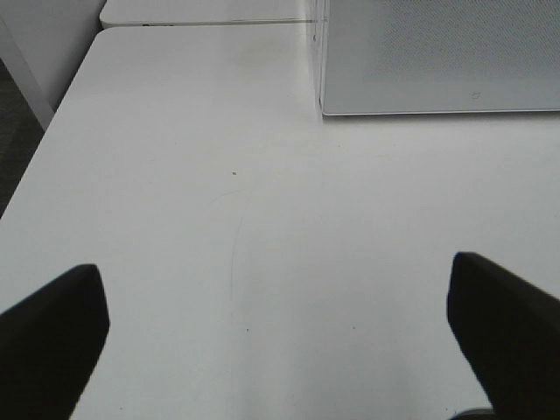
Operator question: is the microwave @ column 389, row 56 to the gripper's left in this view?
[A] Yes
[B] No
B
From where this photo was taken, how far away is the microwave?
[A] 1.163 m
[B] 0.467 m
[C] 0.737 m
[D] 1.834 m
B
Identify whether the end effector should move up or down in the wrist image to point at the microwave.
[A] up
[B] down
A
